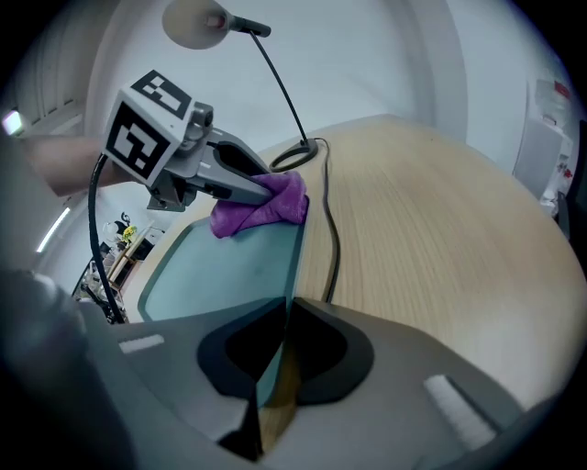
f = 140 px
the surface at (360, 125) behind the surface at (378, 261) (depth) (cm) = 33.2
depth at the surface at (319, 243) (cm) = 14.4
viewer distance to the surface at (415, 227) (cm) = 10.7
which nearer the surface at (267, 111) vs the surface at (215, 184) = surface at (215, 184)
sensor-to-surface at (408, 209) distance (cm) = 12.2
